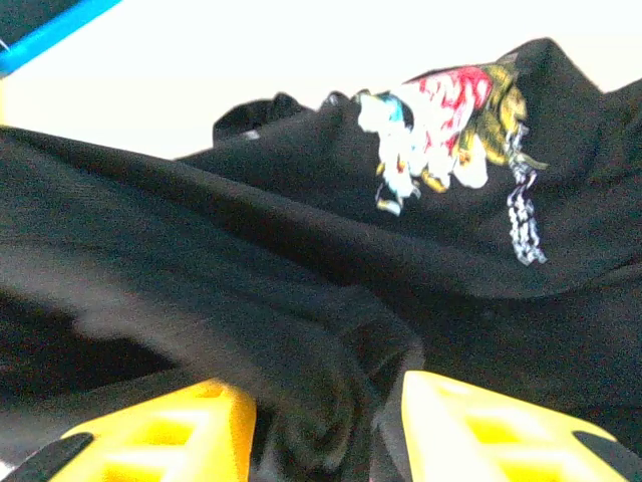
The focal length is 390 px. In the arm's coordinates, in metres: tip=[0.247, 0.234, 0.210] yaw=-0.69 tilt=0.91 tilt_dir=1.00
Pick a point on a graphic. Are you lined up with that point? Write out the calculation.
Graphic: at (441, 131)
Spot straight below the gripper: (328, 391)
Gap right in the picture ≈ 0.062 m
Gap up in the picture ≈ 0.177 m
Picture right, in the arm's axes = (cos(yaw), sin(yaw)) = (cos(-0.69), sin(-0.69)) = (0.771, -0.637)
Picture up, in the arm's axes = (-sin(yaw), cos(yaw)) = (0.637, 0.771)
Move = gap right × picture right + gap up × picture up = 0.062 × (0.771, -0.637) + 0.177 × (0.637, 0.771) = (0.161, 0.097) m
Target = tip + move = (0.247, 0.234) + (0.161, 0.097) = (0.408, 0.331) m
Distance to move = √(0.161² + 0.097²) = 0.188 m
Lined up (within 0.02 m)? 0.188 ≥ 0.02, so no
